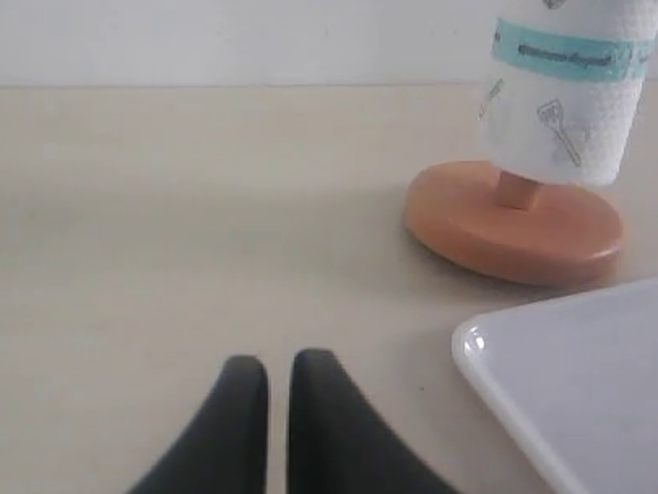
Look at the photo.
Which is the more faraway one, pixel (246, 90) or pixel (122, 428)?

Farther: pixel (246, 90)

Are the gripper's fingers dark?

Yes, they are.

Out of pixel (304, 117) and pixel (515, 353), which is closer in?

It looks like pixel (515, 353) is nearer.

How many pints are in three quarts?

There are six pints in three quarts.

the depth at pixel (450, 21)? (Unit: cm)

The depth is 67.1 cm.

Which one is closer to the lens, pixel (169, 56) or the paper towel roll at (574, 43), in this image?

The nearer one is the paper towel roll at (574, 43).

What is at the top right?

A paper towel roll

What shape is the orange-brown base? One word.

Round

